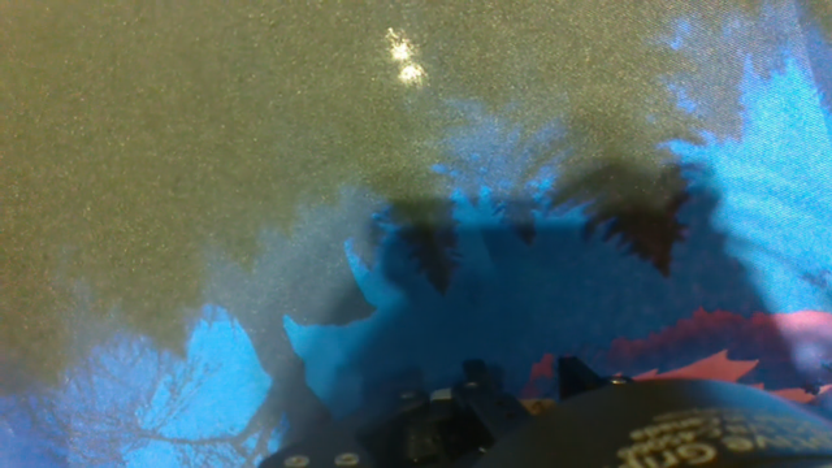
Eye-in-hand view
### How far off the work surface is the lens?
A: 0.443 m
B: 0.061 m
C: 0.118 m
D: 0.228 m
D

